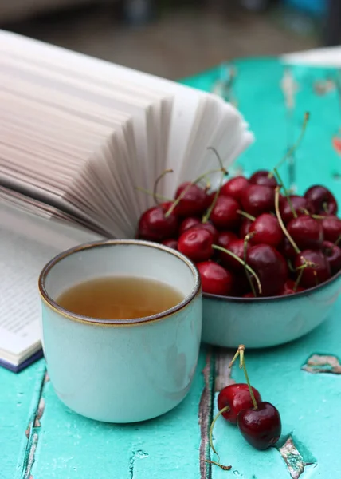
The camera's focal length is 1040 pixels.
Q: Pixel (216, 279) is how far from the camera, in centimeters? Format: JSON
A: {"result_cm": 57.5}
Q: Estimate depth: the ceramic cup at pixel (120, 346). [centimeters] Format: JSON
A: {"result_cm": 51.2}
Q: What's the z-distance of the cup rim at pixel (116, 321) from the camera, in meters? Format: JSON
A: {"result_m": 0.507}
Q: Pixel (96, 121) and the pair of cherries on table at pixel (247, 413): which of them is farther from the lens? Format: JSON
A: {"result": "pixel (96, 121)"}
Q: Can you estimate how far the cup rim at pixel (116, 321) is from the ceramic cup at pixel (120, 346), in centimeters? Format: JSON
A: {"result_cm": 1.4}
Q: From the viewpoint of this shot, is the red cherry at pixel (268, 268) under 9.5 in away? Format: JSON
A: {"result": false}
